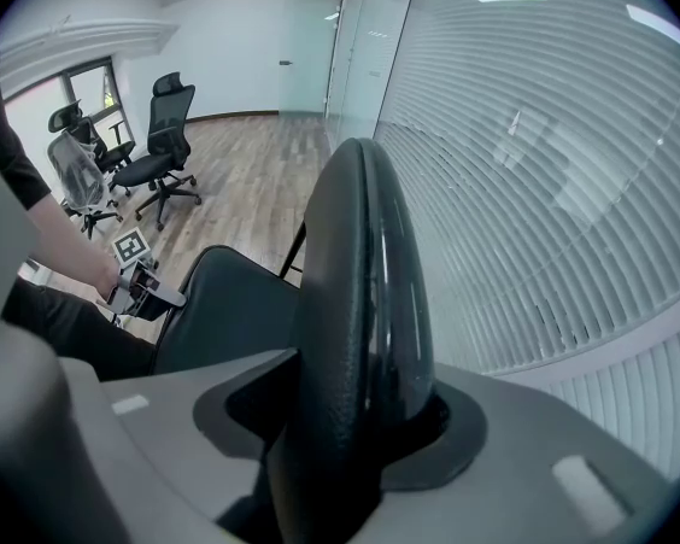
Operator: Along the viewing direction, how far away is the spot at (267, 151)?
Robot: I'd estimate 202.6 centimeters.
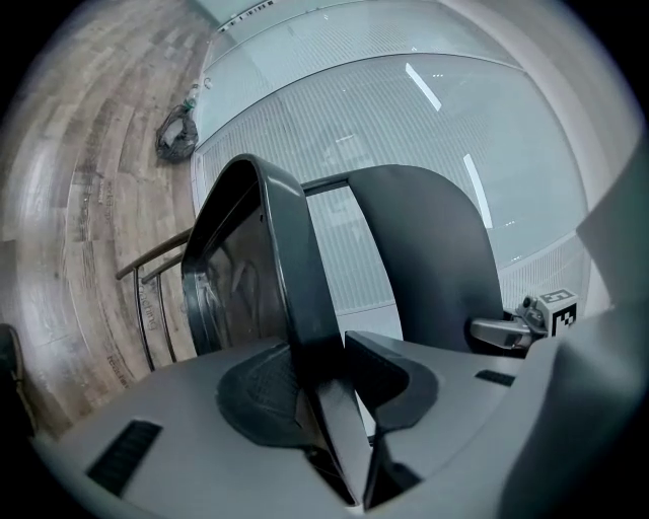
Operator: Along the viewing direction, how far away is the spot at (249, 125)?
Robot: I'd estimate 59.4 centimeters.
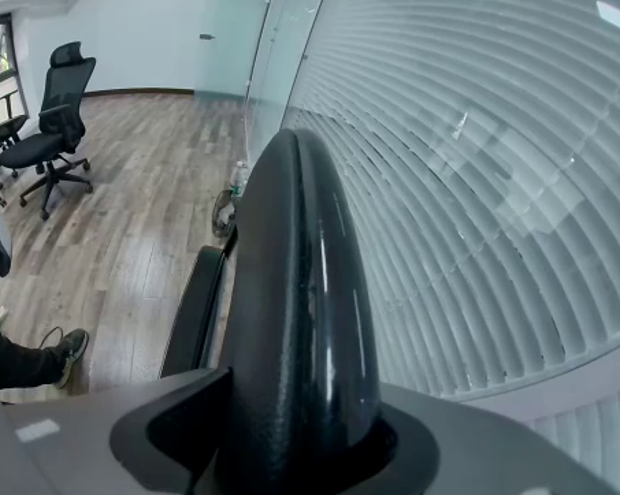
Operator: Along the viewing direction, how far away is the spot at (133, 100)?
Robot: I'd estimate 251.1 centimeters.
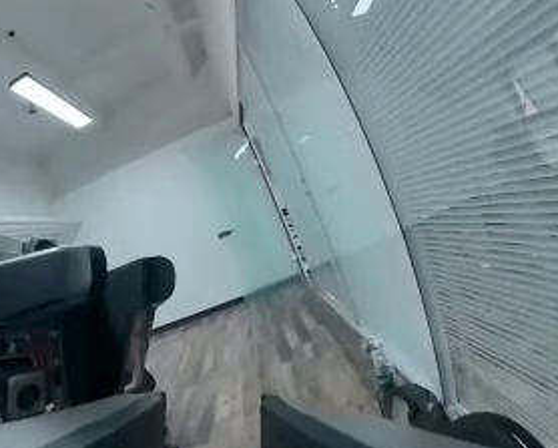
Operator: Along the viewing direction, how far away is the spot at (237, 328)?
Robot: I'd estimate 352.7 centimeters.
